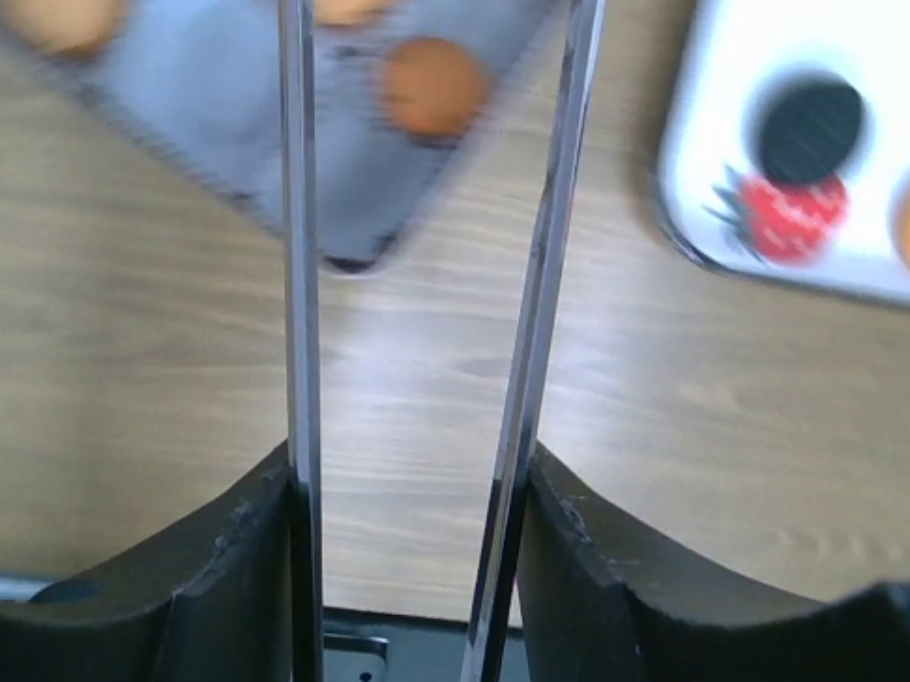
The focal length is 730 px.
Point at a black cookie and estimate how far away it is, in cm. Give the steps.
Position in the image: (813, 120)
Edges: (757, 132), (862, 132)
Apparent span = 862 - 757 = 105 px
Actual span ≈ 4.5 cm
Depth = focal length × actual span / apparent span = 730 × 4.5 / 105 = 31.3 cm
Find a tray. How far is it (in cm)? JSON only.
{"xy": [884, 2], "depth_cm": 29.7}
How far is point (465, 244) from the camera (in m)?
0.32
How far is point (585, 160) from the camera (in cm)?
30.8
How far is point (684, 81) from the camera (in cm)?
29.2
